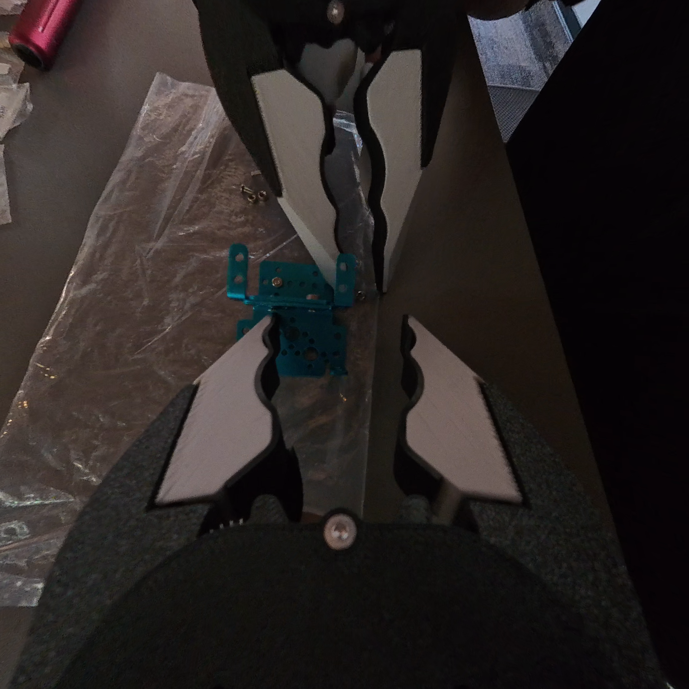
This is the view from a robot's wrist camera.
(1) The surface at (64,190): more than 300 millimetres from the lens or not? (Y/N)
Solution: N
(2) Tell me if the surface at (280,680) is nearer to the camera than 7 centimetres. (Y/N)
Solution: Y
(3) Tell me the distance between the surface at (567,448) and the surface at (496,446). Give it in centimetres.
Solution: About 12.8 centimetres apart.
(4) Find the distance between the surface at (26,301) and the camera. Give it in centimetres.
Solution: 15.6 centimetres from the camera.
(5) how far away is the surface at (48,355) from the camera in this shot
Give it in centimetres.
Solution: 14.9 centimetres.
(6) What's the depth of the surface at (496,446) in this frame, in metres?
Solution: Somewhere near 0.071 metres.
